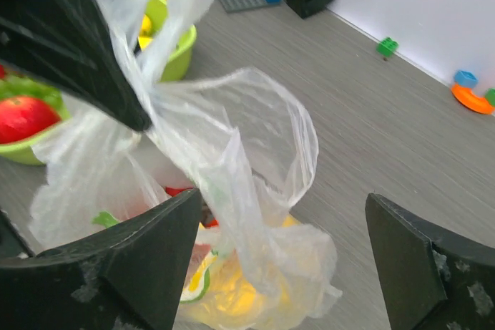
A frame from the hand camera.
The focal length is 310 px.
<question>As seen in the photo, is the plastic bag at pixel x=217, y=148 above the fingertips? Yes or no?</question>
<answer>Yes.</answer>
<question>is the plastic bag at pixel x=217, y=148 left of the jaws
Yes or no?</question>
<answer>Yes.</answer>
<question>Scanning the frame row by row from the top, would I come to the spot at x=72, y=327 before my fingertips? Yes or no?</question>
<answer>No.</answer>
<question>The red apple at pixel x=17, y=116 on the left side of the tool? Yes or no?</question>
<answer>Yes.</answer>
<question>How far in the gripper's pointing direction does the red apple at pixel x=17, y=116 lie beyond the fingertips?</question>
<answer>It's 21.4 cm.</answer>
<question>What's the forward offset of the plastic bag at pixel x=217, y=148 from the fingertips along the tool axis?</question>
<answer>Something like 3.2 cm.</answer>
